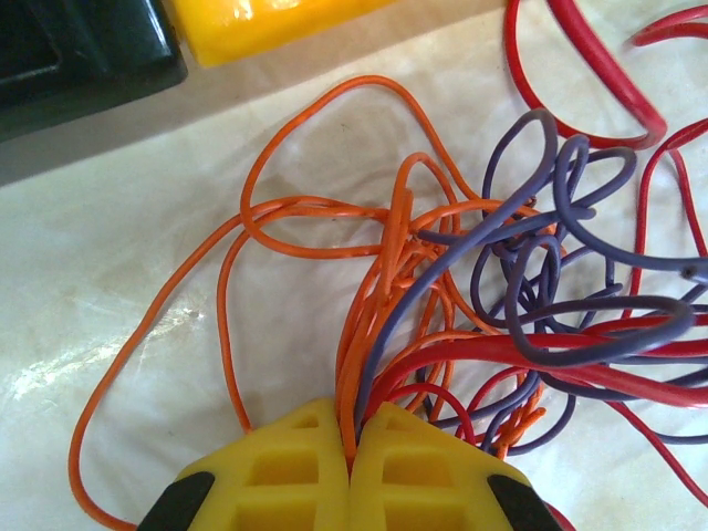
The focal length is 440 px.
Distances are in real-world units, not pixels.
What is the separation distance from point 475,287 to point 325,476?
5.8 centimetres

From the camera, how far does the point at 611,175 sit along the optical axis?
11.4 cm

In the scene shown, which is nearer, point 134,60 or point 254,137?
point 134,60

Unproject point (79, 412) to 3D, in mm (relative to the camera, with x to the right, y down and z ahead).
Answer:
(-56, 30, 90)

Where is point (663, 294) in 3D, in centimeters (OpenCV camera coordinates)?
(8.9, 0.7, 12.1)

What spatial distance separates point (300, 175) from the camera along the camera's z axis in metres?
0.098

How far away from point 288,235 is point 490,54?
0.067 meters

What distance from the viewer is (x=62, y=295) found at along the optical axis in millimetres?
89

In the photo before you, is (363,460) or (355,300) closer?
(363,460)

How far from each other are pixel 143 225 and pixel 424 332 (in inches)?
2.62

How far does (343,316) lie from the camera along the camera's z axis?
0.100 metres

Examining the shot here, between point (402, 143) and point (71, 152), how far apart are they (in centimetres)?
7.1

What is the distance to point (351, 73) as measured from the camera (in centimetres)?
9.9

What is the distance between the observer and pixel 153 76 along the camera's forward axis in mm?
64

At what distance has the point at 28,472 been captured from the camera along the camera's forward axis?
0.088 metres

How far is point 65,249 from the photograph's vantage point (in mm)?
89

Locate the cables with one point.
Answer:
(498,356)

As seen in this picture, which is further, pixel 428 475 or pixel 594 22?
pixel 594 22
